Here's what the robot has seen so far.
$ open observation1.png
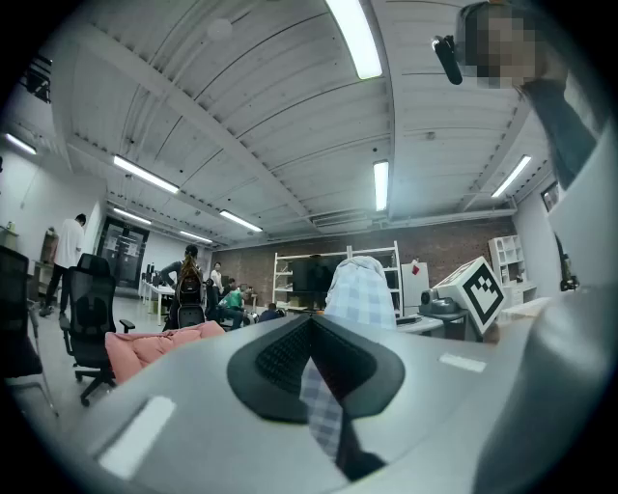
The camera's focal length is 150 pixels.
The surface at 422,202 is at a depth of 3.01 meters.
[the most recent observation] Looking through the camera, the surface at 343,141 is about 1.78 meters away.
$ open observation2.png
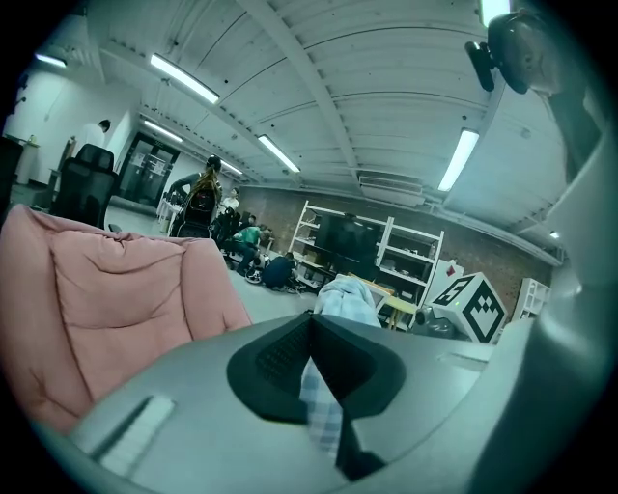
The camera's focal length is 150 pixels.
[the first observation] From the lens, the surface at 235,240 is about 5.74 meters away.
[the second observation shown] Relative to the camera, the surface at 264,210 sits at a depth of 5.25 meters.
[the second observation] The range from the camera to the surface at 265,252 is 4.71 meters.
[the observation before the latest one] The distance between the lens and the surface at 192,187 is 2.57 meters.
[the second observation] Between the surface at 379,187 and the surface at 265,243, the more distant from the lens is the surface at 265,243.
